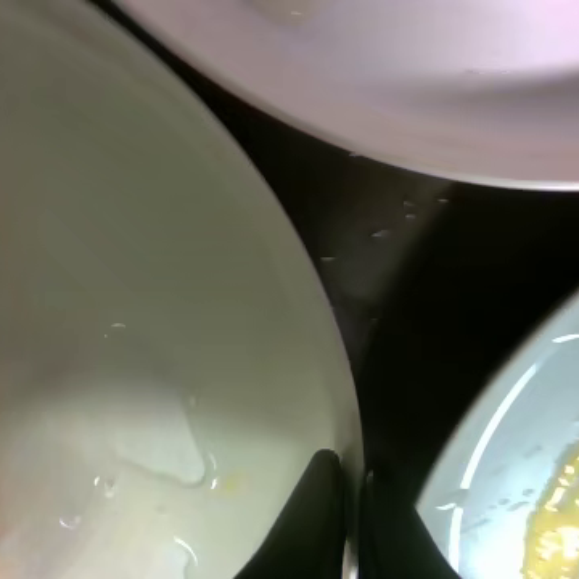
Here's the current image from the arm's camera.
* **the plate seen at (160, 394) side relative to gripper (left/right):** Left
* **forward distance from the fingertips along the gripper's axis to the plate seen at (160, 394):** 0.019 m
